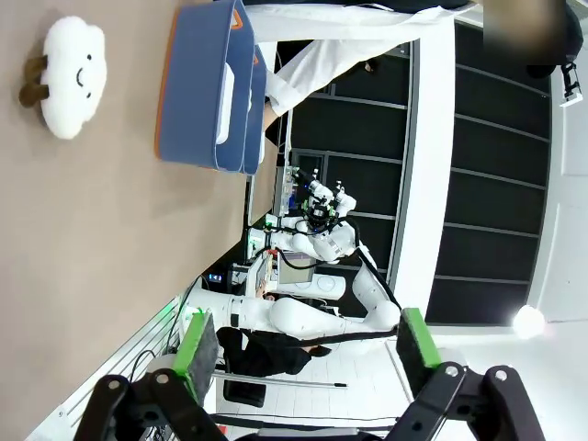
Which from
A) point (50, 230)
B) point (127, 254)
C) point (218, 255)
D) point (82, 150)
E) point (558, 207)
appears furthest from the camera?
point (558, 207)

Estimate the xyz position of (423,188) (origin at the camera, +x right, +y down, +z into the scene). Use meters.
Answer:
(1.645, -0.466, 4.007)

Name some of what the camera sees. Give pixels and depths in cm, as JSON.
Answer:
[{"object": "basket", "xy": [193, 101], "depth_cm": 42.7}]

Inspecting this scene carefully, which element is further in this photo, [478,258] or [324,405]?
[478,258]

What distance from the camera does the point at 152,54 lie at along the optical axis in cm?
38.3

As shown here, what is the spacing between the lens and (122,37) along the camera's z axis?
11.96 inches

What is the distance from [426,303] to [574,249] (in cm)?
218.9

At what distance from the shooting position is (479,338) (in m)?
3.922

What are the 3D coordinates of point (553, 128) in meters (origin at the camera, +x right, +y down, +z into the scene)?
(3.817, -1.429, 3.682)

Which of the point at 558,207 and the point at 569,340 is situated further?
the point at 558,207

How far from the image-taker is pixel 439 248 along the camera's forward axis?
13.572ft

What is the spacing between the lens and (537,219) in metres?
3.921

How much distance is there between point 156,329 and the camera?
800 millimetres

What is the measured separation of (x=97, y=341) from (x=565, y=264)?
482.7 cm

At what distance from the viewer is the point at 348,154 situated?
13.793 feet

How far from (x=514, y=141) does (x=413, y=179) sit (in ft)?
5.509

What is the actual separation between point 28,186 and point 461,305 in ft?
16.077

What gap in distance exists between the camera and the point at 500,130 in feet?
12.567
